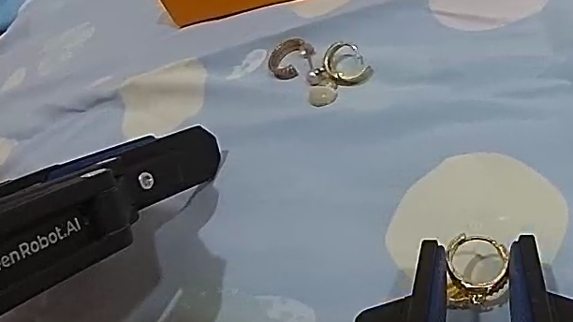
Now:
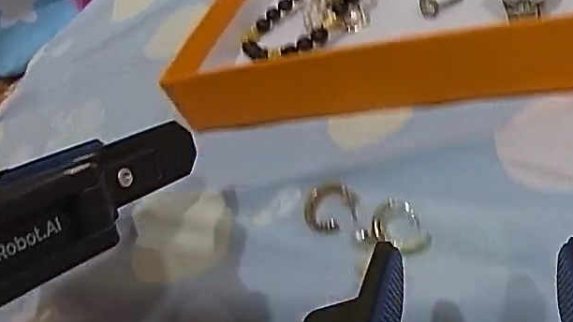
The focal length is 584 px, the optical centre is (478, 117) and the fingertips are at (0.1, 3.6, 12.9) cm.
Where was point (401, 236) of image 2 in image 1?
[349, 70]
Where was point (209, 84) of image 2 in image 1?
out of view
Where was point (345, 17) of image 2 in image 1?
out of view
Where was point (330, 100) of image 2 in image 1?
out of view
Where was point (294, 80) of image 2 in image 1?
out of view
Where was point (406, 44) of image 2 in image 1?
out of view
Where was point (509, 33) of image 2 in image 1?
out of view
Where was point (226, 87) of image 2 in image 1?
out of view
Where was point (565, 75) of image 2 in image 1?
out of view
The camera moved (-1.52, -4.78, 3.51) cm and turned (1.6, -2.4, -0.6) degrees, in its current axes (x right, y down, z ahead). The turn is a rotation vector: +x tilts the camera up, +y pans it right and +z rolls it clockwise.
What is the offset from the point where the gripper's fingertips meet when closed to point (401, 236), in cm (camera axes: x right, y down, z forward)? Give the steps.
Same point in image 1: (349, 70)
Lens distortion: small
With the camera's turn undone = (349, 70) rotated by (-1.6, 2.4, 0.6) degrees = (375, 85)
Shift in y = 85 − 236 = -151 px
Pixels from centre = 85 − 117 = -32 px
Depth = (focal length × move down − pixels from centre × move ahead) / shift = (584 × (-4.78) − (-32) × 3.51) / (-151) = (-2791.52 − (-112.32)) / (-151) = -2679.2 / (-151) = 17.7 cm
Right of the camera = (x − centre x) × depth / focal length = (401 − 478) × 17.7 / 584 = -2.3 cm
Down from the camera = (y − centre y) × depth / focal length = (236 − 117) × 17.7 / 584 = 3.6 cm
From the fingertips = (right, down, depth) − fingertips = (-2.3, 3.6, 17.7) − (0.1, 3.6, 12.9) = (-2.4, 0.0, 4.8) cm
Would the fingertips close on that exact spot? no
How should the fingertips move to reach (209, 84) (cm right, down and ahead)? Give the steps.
Same point in image 1: out of view, so can't triangulate
Depth ≈ 22.0 cm
Right of the camera ≈ -11.0 cm
Down from the camera ≈ -1.3 cm
From the fingertips = (right, down, depth) − fingertips = (-11.0, -1.3, 22.0) − (0.1, 3.6, 12.9) = (-11.1, -4.9, 9.1) cm
Would the fingertips close on that exact spot? no
